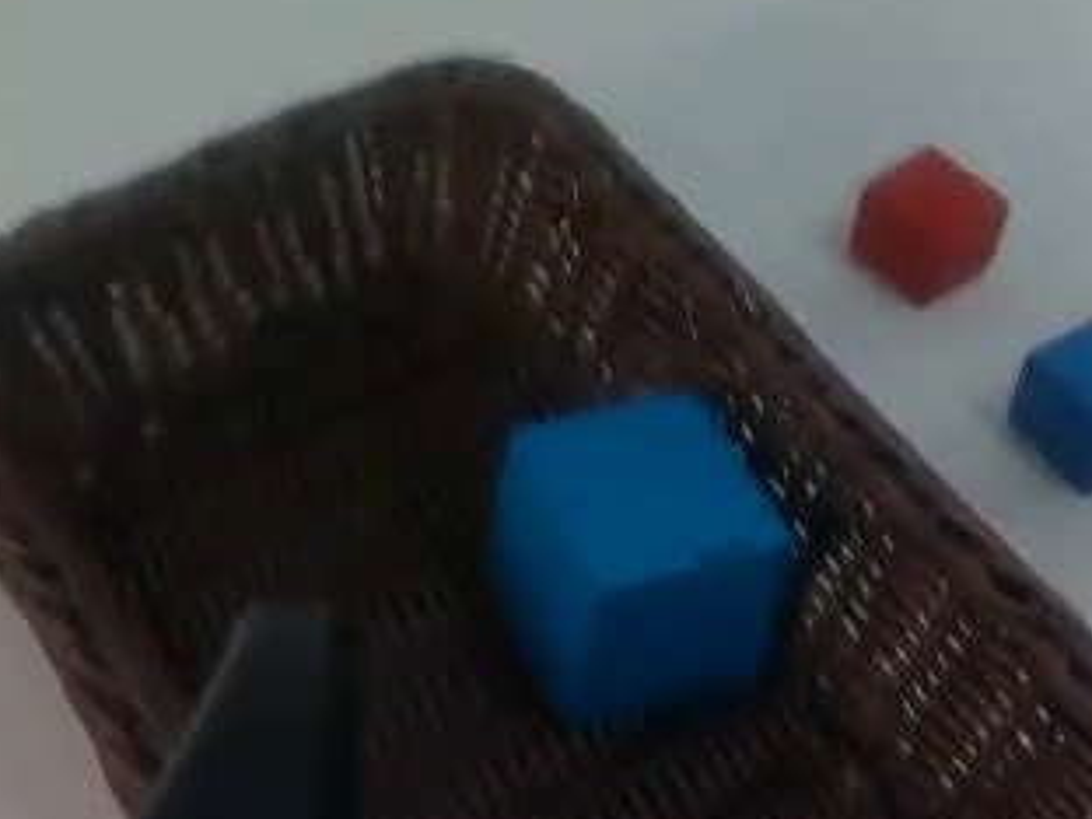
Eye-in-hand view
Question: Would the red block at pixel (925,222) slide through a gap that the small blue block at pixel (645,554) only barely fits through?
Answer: yes

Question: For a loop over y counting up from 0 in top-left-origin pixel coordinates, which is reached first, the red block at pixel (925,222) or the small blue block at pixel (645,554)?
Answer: the red block

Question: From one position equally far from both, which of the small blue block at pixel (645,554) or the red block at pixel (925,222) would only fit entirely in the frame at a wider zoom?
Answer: the small blue block

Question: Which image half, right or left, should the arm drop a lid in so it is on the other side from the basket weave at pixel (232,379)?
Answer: right

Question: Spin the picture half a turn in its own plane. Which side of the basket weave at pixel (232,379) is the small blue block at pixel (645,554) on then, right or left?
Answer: left

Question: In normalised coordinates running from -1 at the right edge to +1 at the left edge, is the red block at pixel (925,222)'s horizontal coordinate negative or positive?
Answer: negative

